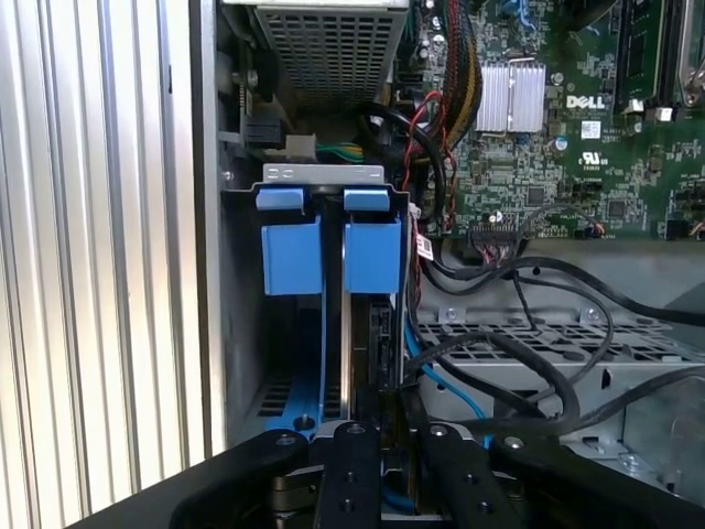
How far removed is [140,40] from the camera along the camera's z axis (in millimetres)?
301

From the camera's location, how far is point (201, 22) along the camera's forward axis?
5.47 inches

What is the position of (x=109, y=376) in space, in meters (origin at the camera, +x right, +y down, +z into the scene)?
(-0.180, 0.079, 0.322)

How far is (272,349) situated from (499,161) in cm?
19.7

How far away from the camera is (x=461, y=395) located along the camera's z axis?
205 millimetres

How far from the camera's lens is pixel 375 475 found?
9.0cm

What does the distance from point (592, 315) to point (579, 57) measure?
17.9 centimetres

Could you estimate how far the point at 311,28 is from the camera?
159 millimetres

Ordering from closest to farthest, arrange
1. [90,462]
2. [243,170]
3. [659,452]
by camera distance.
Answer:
[243,170]
[659,452]
[90,462]

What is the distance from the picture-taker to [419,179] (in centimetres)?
25.7

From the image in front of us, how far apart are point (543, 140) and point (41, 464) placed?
0.43 metres

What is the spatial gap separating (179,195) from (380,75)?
17.8 centimetres

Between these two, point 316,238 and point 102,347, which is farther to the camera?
point 102,347

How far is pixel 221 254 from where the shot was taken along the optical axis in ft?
0.51

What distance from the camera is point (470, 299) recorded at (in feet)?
1.04

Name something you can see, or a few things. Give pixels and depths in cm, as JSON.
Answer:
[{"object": "motherboard", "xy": [529, 187], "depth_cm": 29.7}, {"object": "disk", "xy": [382, 332], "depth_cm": 17.1}]

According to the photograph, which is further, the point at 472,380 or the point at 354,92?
the point at 354,92

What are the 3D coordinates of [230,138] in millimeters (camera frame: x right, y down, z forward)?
(-44, -48, 159)
